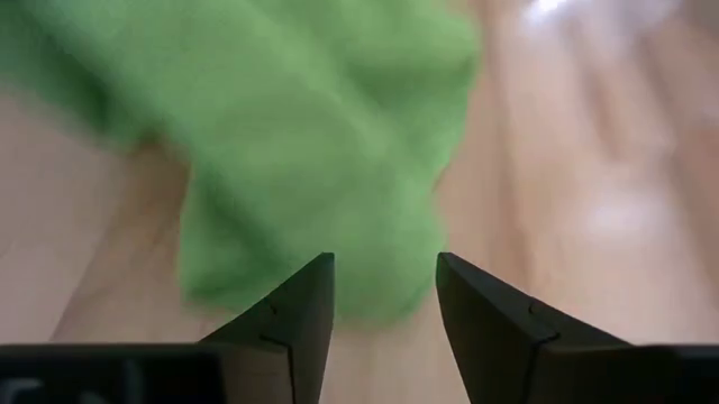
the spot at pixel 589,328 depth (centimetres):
6
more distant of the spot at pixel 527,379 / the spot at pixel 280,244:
spot at pixel 280,244
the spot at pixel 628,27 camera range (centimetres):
35
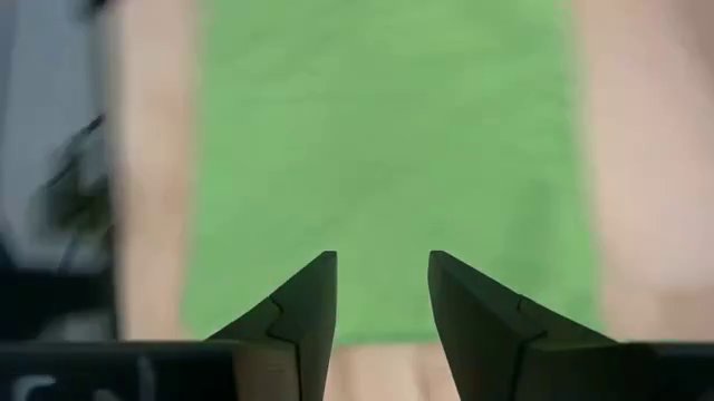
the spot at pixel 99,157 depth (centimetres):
35
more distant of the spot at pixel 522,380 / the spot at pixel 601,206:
spot at pixel 601,206
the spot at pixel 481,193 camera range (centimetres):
24
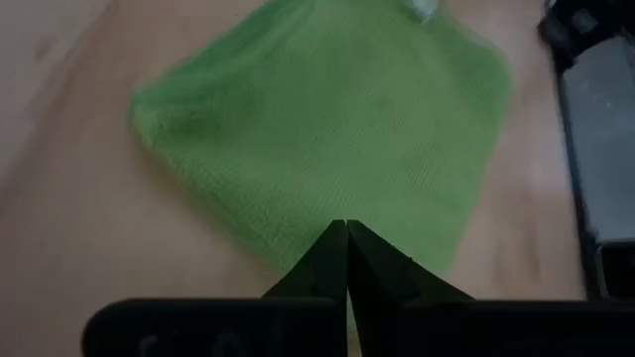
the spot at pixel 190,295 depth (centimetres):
11
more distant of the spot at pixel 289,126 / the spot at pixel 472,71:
spot at pixel 472,71
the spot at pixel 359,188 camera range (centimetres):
16
